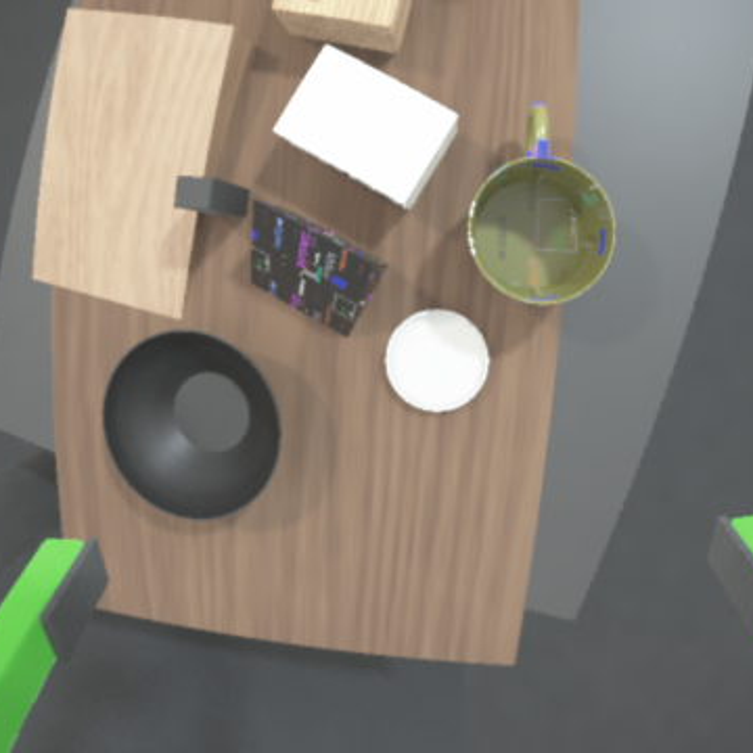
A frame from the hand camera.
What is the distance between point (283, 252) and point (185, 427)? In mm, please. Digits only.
167
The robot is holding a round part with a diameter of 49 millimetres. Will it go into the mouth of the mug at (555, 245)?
yes
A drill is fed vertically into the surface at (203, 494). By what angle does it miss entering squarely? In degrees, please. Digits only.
53
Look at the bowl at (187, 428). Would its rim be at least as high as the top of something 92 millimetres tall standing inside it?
no
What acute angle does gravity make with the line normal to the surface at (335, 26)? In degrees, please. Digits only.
89
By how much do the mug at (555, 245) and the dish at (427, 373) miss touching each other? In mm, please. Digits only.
33
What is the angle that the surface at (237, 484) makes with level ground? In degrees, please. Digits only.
52
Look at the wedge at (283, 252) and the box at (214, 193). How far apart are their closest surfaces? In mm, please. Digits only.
25
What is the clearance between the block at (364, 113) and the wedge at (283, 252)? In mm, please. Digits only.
40
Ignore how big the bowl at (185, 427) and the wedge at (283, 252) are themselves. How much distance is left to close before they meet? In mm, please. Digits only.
52
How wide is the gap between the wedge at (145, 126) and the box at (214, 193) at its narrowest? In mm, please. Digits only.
5
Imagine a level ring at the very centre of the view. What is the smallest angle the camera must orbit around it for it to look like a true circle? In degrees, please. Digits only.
12
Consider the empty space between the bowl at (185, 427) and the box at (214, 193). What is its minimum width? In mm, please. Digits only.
78
